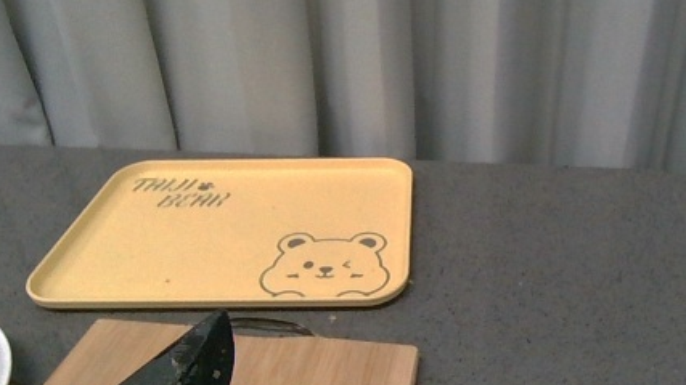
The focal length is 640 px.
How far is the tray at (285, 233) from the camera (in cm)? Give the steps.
True size ≈ 31.6 cm
Opposite edges: (63, 234), (408, 234)
Size in pixels = 408 - 63 = 345 px
Depth = focal length × true size / size in pixels = 640 × 31.6 / 345 = 58.6 cm
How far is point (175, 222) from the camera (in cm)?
61.6
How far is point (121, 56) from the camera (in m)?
0.673
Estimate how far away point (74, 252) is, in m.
0.575
